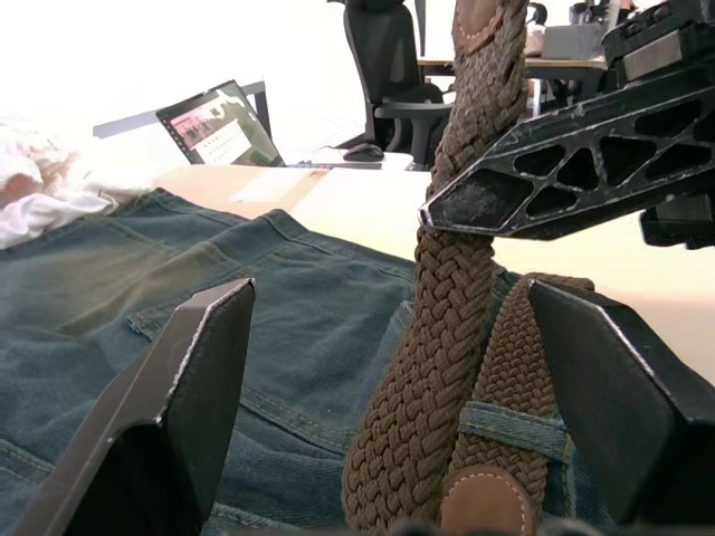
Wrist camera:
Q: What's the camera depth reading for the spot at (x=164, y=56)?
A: approximately 103.1 cm
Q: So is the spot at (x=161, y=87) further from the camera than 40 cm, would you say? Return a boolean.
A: true
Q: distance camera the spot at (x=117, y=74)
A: approximately 91.8 cm
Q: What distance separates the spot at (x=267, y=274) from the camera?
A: approximately 33.4 cm
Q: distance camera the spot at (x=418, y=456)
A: approximately 10.0 cm
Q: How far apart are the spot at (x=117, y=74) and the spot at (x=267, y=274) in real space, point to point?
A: approximately 84.0 cm
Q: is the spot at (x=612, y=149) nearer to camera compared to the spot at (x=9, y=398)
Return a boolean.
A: true
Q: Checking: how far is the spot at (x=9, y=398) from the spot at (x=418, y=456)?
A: approximately 21.8 cm
